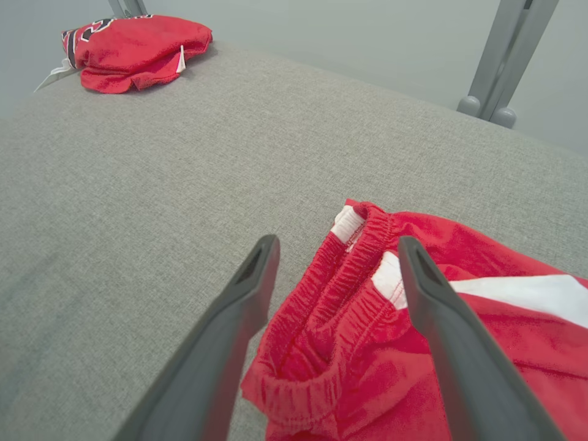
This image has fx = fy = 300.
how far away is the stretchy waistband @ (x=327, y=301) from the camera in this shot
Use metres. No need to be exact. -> 0.16 metres
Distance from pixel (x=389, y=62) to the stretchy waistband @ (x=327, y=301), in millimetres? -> 593 millimetres
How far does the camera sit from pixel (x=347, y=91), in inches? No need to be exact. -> 14 inches
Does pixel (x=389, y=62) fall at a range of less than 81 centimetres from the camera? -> yes
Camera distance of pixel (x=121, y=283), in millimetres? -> 224 millimetres
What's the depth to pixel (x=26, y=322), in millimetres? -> 222 millimetres
